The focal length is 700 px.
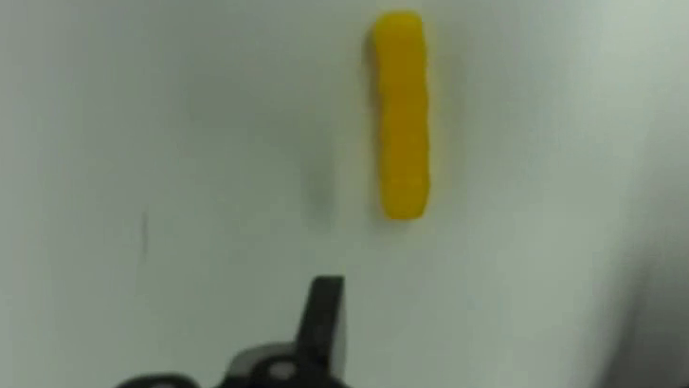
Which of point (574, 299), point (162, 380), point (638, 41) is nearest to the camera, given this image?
point (162, 380)

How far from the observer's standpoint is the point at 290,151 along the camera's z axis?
18.6 cm

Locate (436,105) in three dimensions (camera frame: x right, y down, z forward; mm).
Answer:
(24, -23, 178)

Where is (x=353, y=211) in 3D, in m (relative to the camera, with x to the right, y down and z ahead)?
(0.003, 0.005, 0.190)

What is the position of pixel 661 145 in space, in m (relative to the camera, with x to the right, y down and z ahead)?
(0.082, -0.013, 0.176)

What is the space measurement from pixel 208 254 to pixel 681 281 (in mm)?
132

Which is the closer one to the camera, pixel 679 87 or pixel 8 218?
pixel 679 87

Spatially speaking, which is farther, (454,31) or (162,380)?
(454,31)

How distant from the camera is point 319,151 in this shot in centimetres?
18.5

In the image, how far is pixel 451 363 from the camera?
0.202 metres

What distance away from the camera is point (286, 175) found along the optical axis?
0.188 meters

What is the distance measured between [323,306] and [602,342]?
98 millimetres

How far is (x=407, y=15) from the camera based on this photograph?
170 millimetres

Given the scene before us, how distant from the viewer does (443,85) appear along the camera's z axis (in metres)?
0.177

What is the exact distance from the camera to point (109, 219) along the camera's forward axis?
0.647ft

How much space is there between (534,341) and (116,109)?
0.431 feet

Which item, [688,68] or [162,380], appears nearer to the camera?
[162,380]

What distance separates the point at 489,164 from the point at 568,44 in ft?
0.118

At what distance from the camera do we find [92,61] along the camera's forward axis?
183 mm

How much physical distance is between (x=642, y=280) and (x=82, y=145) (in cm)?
15.6

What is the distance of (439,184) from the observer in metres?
0.185

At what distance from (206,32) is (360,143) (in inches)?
1.87

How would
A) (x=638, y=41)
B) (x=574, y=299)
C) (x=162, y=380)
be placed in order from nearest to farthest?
(x=162, y=380)
(x=638, y=41)
(x=574, y=299)
